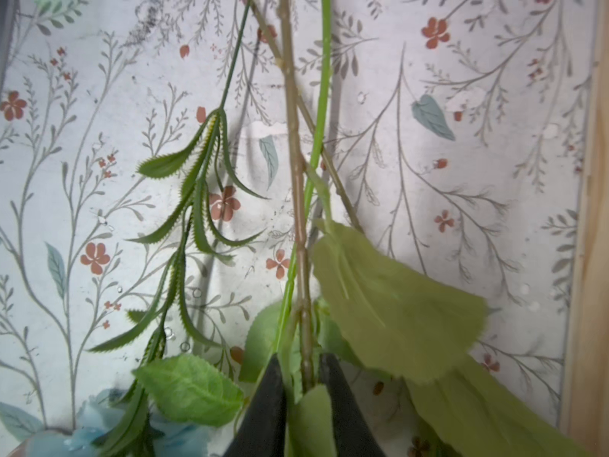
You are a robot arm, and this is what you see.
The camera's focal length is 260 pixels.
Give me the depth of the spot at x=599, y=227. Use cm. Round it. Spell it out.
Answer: Fifteen centimetres.
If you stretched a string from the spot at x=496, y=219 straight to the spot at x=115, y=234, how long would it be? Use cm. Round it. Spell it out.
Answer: Twenty-three centimetres.
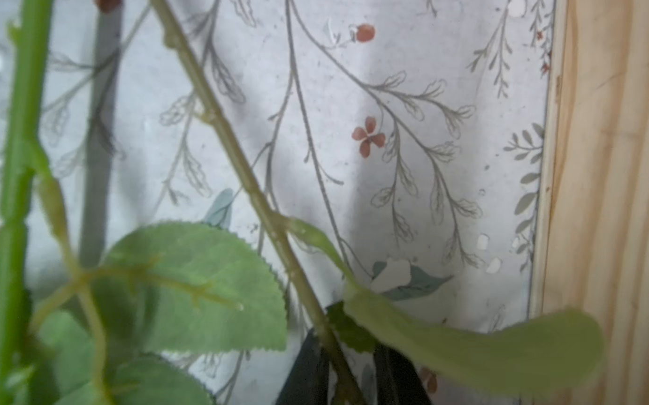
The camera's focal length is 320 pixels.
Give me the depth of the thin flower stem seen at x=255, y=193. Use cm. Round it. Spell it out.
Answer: Ten centimetres.
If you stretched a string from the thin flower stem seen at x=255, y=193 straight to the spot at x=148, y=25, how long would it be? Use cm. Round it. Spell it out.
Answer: Five centimetres.
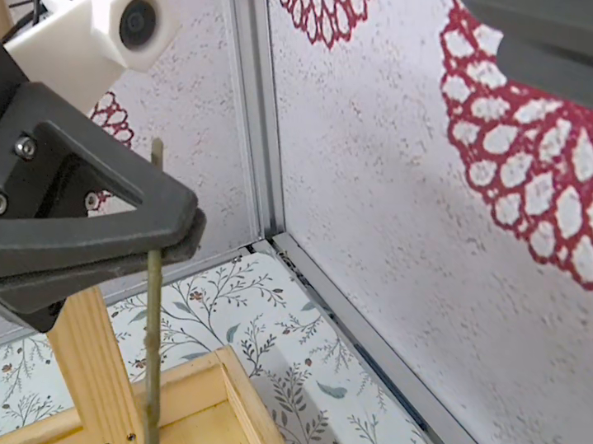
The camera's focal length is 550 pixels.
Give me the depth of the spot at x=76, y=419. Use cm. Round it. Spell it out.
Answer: Forty-four centimetres.
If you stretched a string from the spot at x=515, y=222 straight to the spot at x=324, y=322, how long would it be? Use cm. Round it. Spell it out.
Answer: Twenty-five centimetres.
